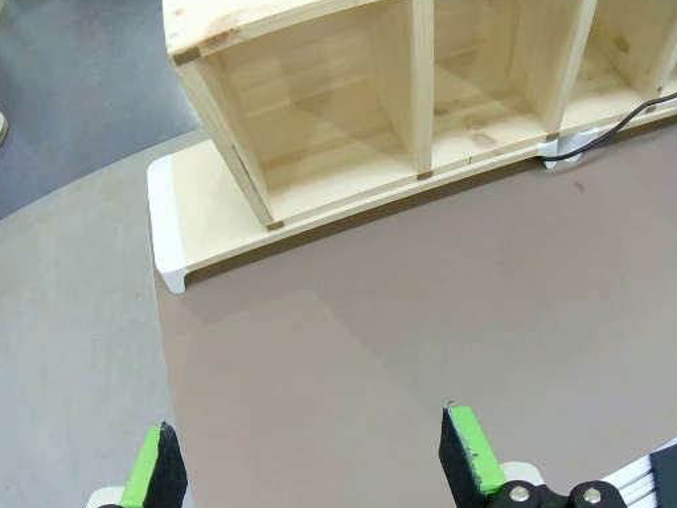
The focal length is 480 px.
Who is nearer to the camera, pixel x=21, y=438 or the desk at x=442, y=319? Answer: The desk at x=442, y=319.
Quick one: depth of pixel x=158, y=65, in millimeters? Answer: About 2155 millimeters.
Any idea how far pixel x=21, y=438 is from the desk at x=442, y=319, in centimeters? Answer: About 169.3 centimeters.
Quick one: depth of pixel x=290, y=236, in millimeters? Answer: About 634 millimeters.
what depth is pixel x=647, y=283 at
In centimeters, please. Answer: About 53.4 centimeters.
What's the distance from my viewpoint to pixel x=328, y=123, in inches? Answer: About 24.4 inches.
